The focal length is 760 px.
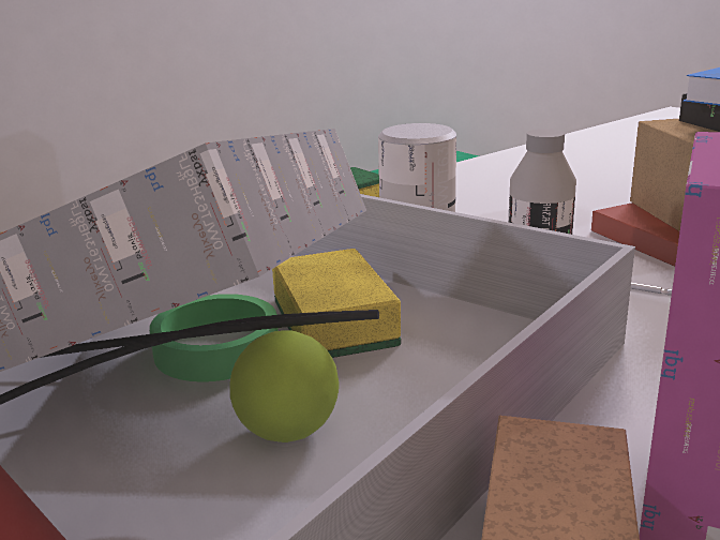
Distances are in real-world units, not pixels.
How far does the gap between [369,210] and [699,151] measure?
1.152 feet

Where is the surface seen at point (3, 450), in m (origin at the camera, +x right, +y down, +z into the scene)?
(-0.214, 0.108, 0.451)

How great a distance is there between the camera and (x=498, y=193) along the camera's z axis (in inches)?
35.38

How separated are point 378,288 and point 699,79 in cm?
36.4

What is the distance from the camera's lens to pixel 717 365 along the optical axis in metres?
0.31

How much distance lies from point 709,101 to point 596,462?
0.46 m

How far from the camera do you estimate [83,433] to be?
0.47 meters

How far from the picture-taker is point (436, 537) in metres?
0.37

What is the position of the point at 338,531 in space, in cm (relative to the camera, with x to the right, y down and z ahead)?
(-0.9, 10.3, 30.0)

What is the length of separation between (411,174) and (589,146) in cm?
48.1

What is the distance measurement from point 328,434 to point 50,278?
0.19m

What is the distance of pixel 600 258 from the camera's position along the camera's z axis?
0.54 m

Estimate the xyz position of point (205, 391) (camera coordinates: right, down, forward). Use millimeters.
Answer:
(-103, 81, 506)

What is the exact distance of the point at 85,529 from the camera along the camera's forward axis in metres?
0.39

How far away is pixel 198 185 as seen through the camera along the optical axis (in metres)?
0.32

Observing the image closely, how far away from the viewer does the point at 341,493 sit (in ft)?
0.97

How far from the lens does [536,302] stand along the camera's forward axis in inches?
22.90

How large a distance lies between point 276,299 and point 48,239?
29.3cm
